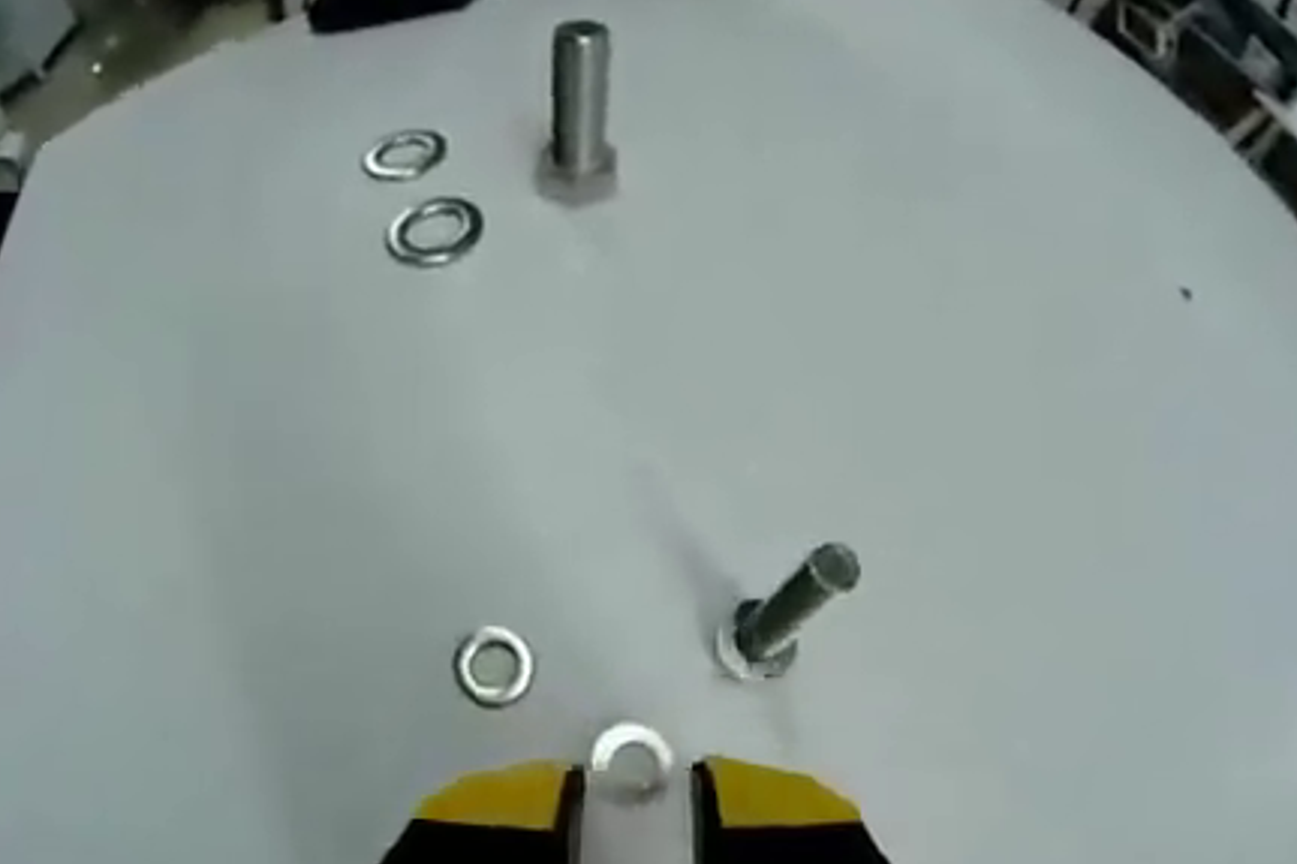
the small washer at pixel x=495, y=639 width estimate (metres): 0.019
